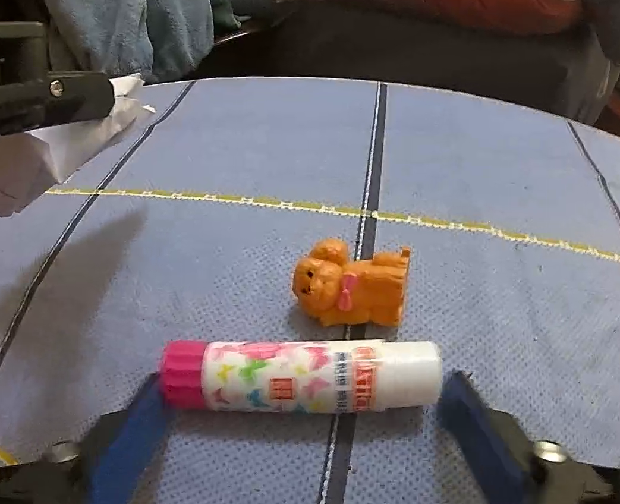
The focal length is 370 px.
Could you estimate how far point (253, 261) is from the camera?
15.7cm

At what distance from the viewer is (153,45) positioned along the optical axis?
1.561ft

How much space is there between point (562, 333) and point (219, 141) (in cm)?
21.8

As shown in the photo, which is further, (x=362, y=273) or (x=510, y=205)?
(x=510, y=205)

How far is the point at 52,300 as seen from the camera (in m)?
0.15

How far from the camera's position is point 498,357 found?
121 millimetres

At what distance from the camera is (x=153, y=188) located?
197 millimetres

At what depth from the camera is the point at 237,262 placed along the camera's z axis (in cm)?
15.7

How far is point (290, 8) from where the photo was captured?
0.59 metres

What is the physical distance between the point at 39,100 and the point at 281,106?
0.19 meters

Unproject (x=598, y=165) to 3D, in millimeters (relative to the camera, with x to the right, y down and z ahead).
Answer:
(214, -68, 203)

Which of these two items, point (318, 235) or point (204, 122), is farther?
point (204, 122)

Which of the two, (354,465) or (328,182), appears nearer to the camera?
(354,465)

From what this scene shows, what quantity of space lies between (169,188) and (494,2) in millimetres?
445

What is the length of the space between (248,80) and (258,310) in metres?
0.23

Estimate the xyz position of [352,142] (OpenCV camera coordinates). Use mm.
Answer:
(26, -66, 213)

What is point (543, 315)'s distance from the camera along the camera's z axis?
130 mm

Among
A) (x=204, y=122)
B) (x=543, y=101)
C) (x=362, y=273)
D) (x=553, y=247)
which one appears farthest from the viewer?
(x=543, y=101)

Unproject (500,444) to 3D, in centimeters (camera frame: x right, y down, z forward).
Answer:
(4.7, 4.6, 7.0)

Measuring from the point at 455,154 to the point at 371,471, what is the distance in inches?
7.03

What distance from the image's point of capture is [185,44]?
504 millimetres

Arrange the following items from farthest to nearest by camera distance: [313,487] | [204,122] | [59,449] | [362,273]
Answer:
[204,122], [362,273], [313,487], [59,449]

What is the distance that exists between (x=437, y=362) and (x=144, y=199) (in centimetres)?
17.1
